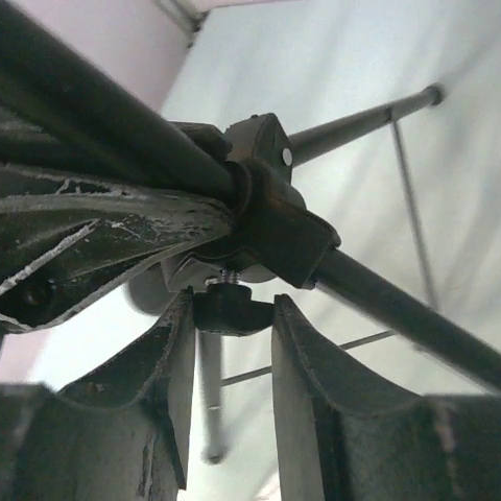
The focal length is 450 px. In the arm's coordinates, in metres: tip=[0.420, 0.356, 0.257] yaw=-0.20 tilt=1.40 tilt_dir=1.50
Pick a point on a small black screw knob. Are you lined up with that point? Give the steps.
Small black screw knob: at (232, 308)
Spot straight below the gripper: (235, 301)
Gap right in the image ≈ 0.005 m
Gap up in the image ≈ -0.005 m
Image right, in the arm's axes = (cos(yaw), sin(yaw)) = (cos(-0.20), sin(-0.20)) = (0.980, -0.199)
Image up, in the arm's axes = (-sin(yaw), cos(yaw)) = (0.199, 0.980)
Move = gap right × image right + gap up × image up = 0.005 × (0.980, -0.199) + (-0.005) × (0.199, 0.980) = (0.004, -0.006) m
Goal = tip + move = (0.420, 0.356) + (0.004, -0.006) = (0.424, 0.350) m
Distance to move = √(0.004² + (-0.006)²) = 0.007 m
Lined up (within 0.02 m)? 0.007 < 0.02, so yes
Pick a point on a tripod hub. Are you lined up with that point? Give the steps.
Tripod hub: at (278, 224)
Spot straight below the gripper: (235, 301)
Gap right in the image ≈ 0.027 m
Gap up in the image ≈ 0.014 m
Image right, in the arm's axes = (cos(yaw), sin(yaw)) = (cos(-0.20), sin(-0.20)) = (0.980, -0.199)
Image up, in the arm's axes = (-sin(yaw), cos(yaw)) = (0.199, 0.980)
Move = gap right × image right + gap up × image up = 0.027 × (0.980, -0.199) + 0.014 × (0.199, 0.980) = (0.029, 0.008) m
Goal = tip + move = (0.420, 0.356) + (0.029, 0.008) = (0.449, 0.364) m
Distance to move = √(0.029² + 0.008²) = 0.030 m
Lined up (within 0.02 m)? 0.030 ≥ 0.02, so no
